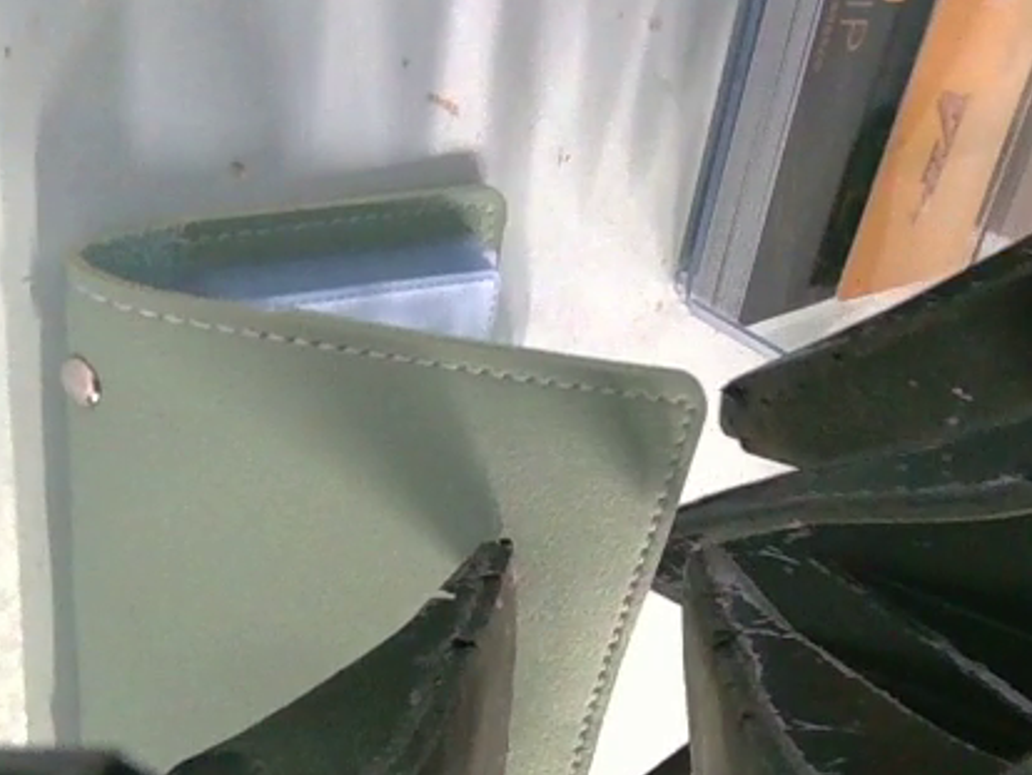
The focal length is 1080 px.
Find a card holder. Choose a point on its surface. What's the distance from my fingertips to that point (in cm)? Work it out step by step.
Where the fingertips would meet: at (599, 570), depth ≈ 14.9 cm
Card holder: at (305, 444), depth ≈ 13.9 cm
Forward = object depth − fingertip depth = 13.9 − 14.9 = -1.0 cm
Right of the fingertips ≈ -3.8 cm
Down from the fingertips ≈ -1.7 cm
Straight-line distance = √(forward² + right² + down²) = √((-1.0)² + (-3.8)² + (-1.7)²) = 4.3 cm
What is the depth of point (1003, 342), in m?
0.172
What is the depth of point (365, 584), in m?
0.149
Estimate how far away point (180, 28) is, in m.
0.131
